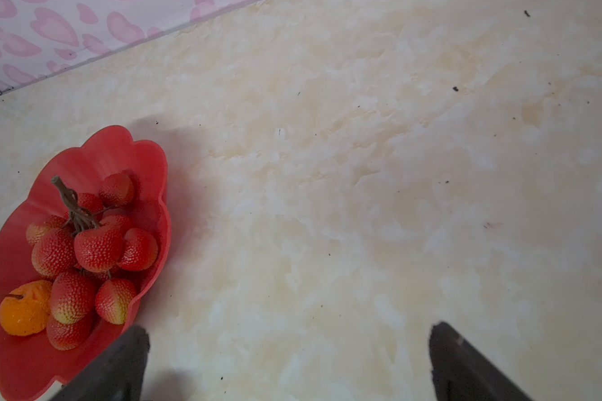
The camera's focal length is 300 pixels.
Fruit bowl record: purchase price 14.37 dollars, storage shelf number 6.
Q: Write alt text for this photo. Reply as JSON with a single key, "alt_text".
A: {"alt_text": "A red scalloped bowl of lychee-like fruit and one small orange fruit on a cream marbled surface, with dark gripper tips at the bottom edge."}
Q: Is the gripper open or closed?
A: It is open.
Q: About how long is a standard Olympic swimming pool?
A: An Olympic swimming pool is 50 metres long.
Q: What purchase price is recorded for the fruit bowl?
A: 14.37 dollars
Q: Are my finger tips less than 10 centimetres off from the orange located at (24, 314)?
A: No.
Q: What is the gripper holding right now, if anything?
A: Nothing.
